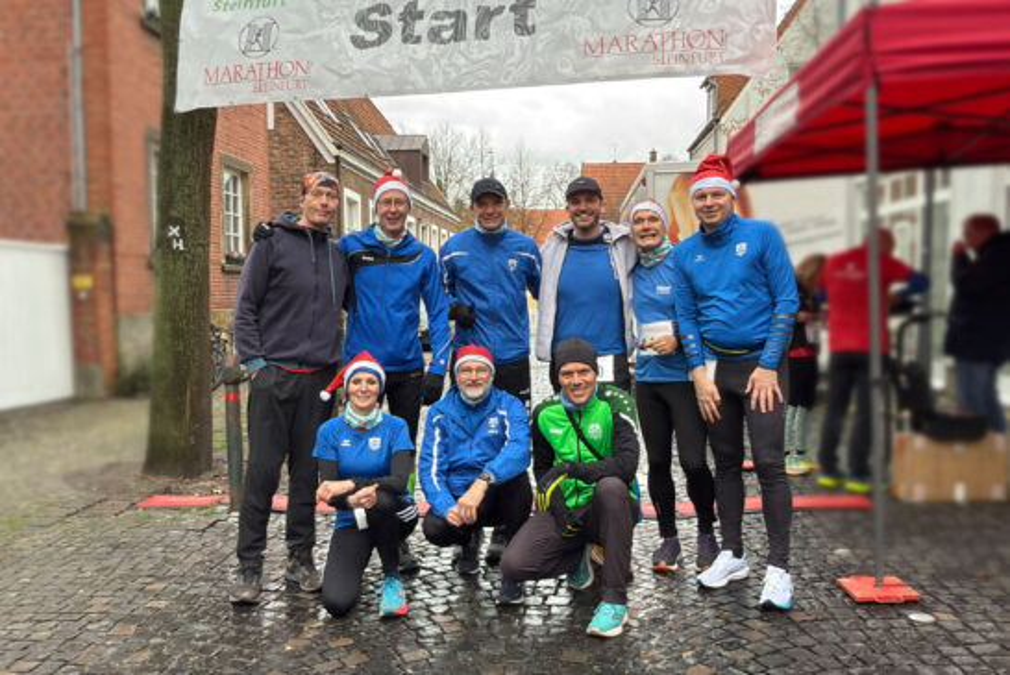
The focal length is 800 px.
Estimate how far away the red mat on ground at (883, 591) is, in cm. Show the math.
Opposite edges: (841, 589), (914, 589)
True span ≈ 32.6 cm
Apparent span = 914 − 841 = 73 px
Depth = focal length × true span ÷ apparent span = 800 × 32.6 ÷ 73 = 357.3 cm
